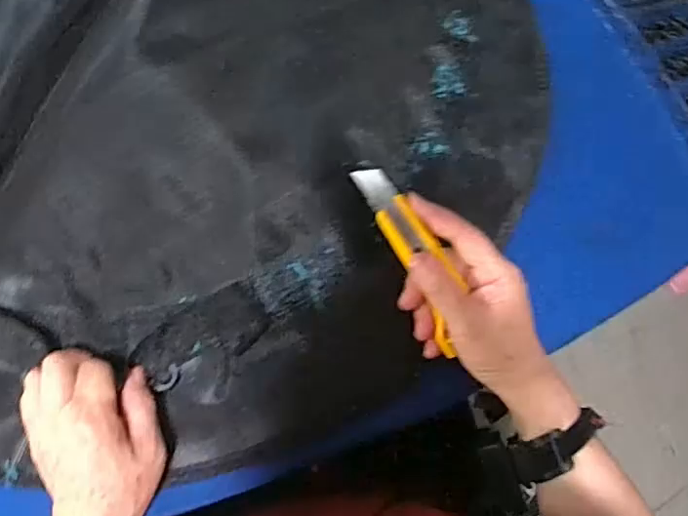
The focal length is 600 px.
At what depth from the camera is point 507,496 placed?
463 mm

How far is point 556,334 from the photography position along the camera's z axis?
1.711 feet

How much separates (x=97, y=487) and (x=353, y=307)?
0.765 feet

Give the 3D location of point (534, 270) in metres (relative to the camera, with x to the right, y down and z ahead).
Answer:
(0.175, 0.013, 0.526)

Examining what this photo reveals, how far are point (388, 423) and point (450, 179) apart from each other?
0.707 feet

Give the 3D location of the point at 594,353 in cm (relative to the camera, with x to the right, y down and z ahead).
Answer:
(62.6, 23.4, 137.2)

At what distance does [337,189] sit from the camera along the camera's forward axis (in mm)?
497

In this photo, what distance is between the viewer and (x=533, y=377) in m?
0.42

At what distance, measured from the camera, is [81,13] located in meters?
0.49

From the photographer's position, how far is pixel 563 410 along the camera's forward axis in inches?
16.54

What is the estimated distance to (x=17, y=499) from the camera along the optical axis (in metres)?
0.37

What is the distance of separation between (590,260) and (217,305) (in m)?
0.35

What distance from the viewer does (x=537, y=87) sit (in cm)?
56.8

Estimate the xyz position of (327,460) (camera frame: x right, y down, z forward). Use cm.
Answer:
(-0.7, 15.9, 45.7)

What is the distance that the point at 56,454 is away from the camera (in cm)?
34.6
